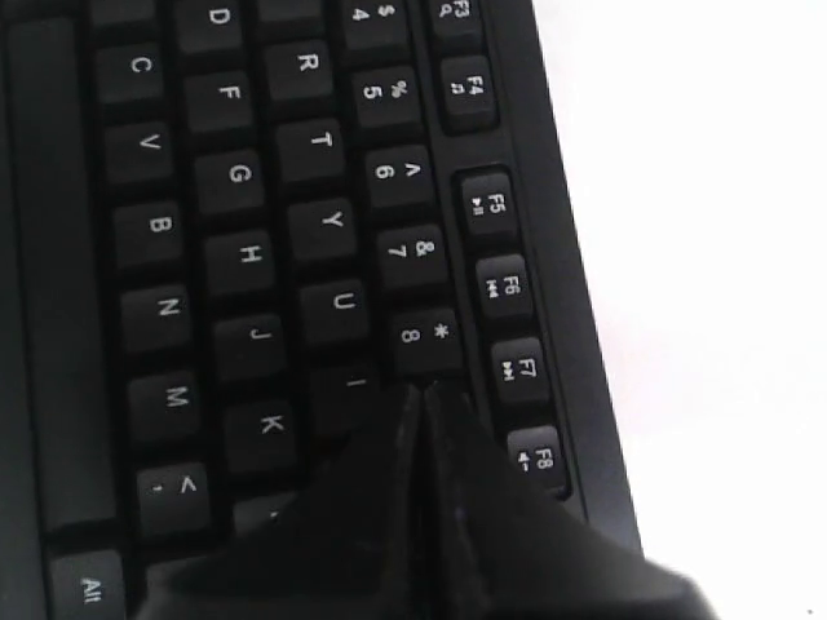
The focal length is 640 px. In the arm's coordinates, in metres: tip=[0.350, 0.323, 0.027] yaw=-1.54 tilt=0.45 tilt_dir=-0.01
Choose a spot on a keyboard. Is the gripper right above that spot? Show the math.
Keyboard: at (279, 209)
Going straight down, the gripper lands at: (417, 451)
Gap right in the picture ≈ -0.031 m
Gap up in the picture ≈ 0.052 m
Picture right, in the arm's axes = (cos(yaw), sin(yaw)) = (cos(-1.54), sin(-1.54)) = (0.031, -1.000)
Picture up, in the arm's axes = (-sin(yaw), cos(yaw)) = (1.000, 0.031)
Move = gap right × picture right + gap up × picture up = -0.031 × (0.031, -1.000) + 0.052 × (1.000, 0.031) = (0.051, 0.033) m
Target = tip + move = (0.350, 0.323) + (0.051, 0.033) = (0.401, 0.356) m
Distance to move = √(0.051² + 0.033²) = 0.061 m
Lined up (within 0.02 m)? 0.061 ≥ 0.02, so no
